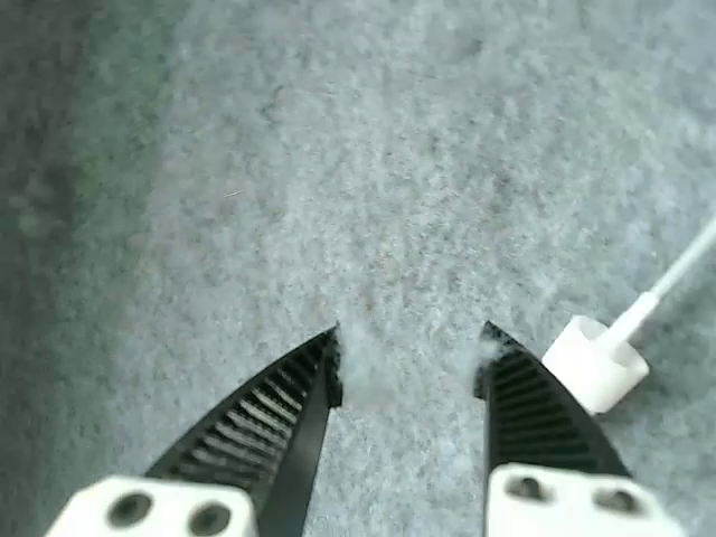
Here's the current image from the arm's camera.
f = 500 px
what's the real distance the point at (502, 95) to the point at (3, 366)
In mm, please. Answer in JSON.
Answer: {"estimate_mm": 356}
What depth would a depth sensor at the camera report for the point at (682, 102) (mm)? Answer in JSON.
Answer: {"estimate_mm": 140}
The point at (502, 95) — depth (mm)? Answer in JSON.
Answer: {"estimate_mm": 162}
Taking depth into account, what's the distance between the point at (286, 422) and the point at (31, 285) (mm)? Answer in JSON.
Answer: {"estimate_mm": 278}
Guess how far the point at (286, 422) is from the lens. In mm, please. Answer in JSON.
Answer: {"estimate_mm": 100}
